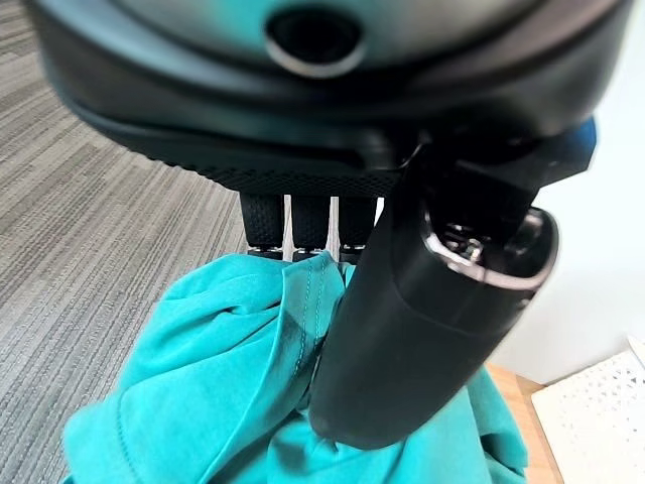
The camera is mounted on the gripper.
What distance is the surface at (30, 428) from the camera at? 39.7 cm
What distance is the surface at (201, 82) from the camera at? 4.5 cm
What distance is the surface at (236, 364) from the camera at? 8.8 cm
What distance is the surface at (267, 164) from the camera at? 6.8 cm
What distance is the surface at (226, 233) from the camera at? 77.1 cm
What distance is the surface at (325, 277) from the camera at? 9.8 cm
